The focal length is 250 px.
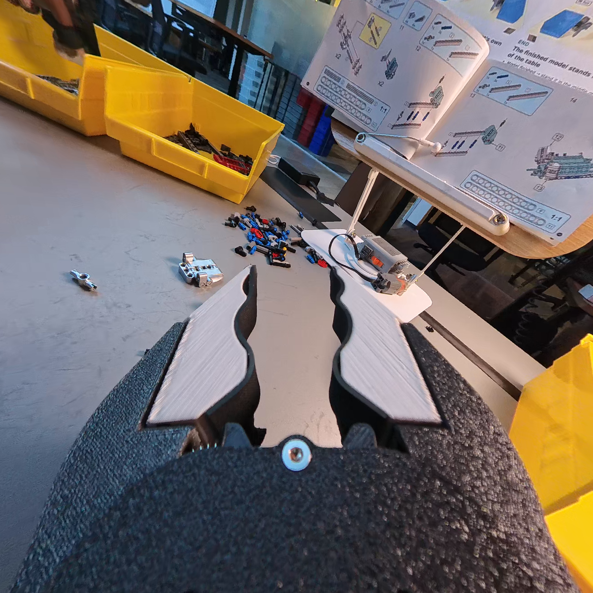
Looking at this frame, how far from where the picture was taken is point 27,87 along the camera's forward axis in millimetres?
328

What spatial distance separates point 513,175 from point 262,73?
252.21 inches

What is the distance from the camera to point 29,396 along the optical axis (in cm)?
13.9

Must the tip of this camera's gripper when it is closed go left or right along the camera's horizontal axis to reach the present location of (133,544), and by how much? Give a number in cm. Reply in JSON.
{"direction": "left", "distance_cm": 2.7}

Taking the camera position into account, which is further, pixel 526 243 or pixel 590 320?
pixel 590 320

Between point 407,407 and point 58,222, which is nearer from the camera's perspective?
point 407,407

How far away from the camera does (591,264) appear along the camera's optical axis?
1977 mm

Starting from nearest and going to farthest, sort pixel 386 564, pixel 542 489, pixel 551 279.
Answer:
pixel 386 564
pixel 542 489
pixel 551 279

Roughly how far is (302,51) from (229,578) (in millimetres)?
6028

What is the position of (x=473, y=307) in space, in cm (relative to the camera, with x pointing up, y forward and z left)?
(-10.7, 236.3, -167.7)

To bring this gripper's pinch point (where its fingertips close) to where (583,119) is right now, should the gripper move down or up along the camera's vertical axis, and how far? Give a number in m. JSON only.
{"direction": "up", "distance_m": 0.159}

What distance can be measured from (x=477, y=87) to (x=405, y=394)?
0.377 metres

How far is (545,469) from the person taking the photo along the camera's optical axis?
0.574 feet

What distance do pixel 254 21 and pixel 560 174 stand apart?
6779 mm

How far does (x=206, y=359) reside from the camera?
7.9 centimetres

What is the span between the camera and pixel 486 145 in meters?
0.277

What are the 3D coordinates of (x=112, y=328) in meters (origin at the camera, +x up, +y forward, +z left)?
(-0.024, 0.185, 0.137)

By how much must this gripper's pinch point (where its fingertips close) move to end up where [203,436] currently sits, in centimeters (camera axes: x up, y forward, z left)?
(-5.0, -8.9, 2.4)

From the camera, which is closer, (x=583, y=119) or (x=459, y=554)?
(x=459, y=554)

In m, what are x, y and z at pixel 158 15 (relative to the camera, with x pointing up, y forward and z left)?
(2.700, 2.391, 1.329)

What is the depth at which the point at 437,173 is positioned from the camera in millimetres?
298

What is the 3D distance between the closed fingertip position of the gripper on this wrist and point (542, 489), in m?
0.212

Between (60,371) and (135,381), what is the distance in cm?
13.1

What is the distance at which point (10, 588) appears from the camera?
97mm

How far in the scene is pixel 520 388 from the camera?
1.163 ft

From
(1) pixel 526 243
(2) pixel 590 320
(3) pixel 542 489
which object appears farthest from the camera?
(2) pixel 590 320

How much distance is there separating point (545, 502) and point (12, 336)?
0.344 m
